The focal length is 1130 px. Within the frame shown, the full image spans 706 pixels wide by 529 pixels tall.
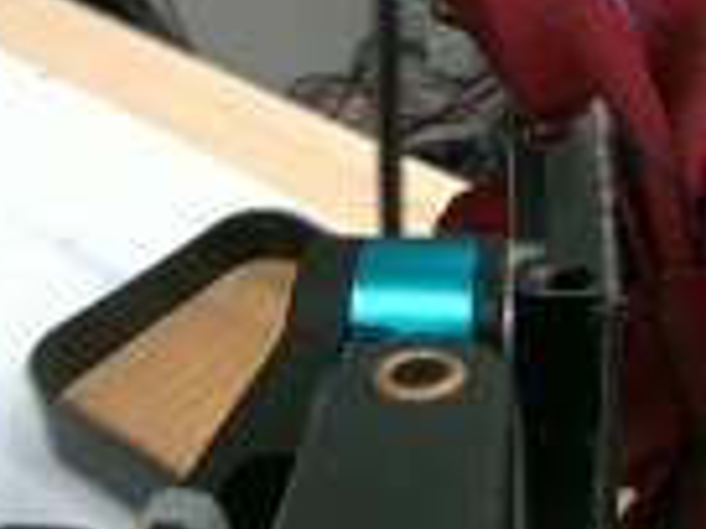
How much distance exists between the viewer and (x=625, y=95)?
0.381ft

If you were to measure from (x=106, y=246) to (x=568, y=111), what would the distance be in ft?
1.033

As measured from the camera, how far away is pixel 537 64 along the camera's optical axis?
0.121 meters

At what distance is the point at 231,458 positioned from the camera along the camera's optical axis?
7.3 cm

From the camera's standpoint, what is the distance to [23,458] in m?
0.345

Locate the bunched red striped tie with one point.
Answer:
(687, 54)

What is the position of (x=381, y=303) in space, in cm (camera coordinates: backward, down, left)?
(-8.3, 0.3, -0.2)

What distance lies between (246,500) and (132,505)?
26.2cm

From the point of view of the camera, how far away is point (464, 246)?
8.5 cm

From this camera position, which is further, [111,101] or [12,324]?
[111,101]

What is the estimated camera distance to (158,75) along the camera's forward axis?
20.57 inches

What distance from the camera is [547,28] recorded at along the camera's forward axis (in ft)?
0.392

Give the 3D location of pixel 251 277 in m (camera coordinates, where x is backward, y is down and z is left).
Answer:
(-0.380, 0.003, 0.031)

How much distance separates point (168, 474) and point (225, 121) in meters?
0.225

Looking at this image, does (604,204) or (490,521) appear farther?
(604,204)

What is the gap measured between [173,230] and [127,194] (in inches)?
1.16

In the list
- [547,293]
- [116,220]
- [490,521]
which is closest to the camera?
[490,521]

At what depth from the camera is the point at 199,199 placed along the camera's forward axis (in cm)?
43.6
